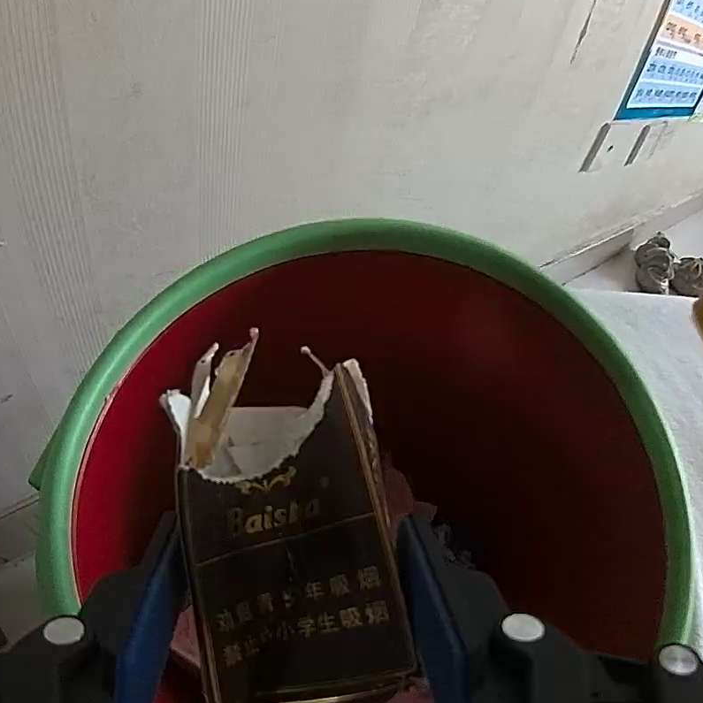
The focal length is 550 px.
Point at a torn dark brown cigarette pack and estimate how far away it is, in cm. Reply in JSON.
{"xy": [290, 586], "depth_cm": 10.6}
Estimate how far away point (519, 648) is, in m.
0.071
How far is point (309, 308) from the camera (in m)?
0.249
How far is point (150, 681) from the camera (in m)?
0.083
